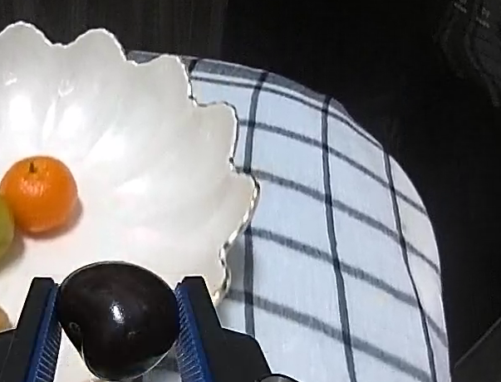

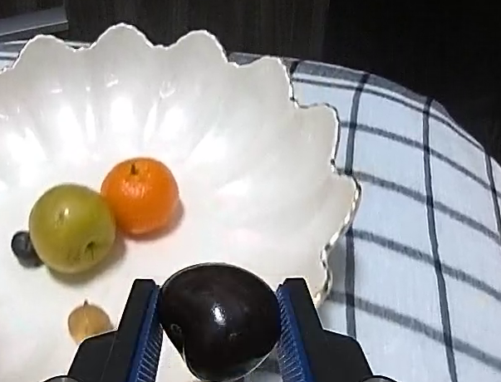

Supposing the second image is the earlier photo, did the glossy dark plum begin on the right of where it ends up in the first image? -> yes
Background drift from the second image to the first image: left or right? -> left
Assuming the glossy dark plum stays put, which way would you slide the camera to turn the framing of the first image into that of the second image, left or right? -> left
